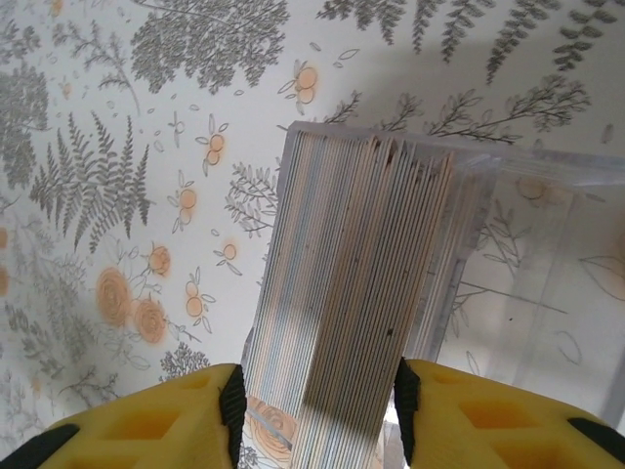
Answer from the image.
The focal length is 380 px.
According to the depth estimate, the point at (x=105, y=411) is seven centimetres from the camera.
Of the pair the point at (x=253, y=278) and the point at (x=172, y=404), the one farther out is the point at (x=253, y=278).
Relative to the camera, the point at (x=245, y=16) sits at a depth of nineteen centimetres.
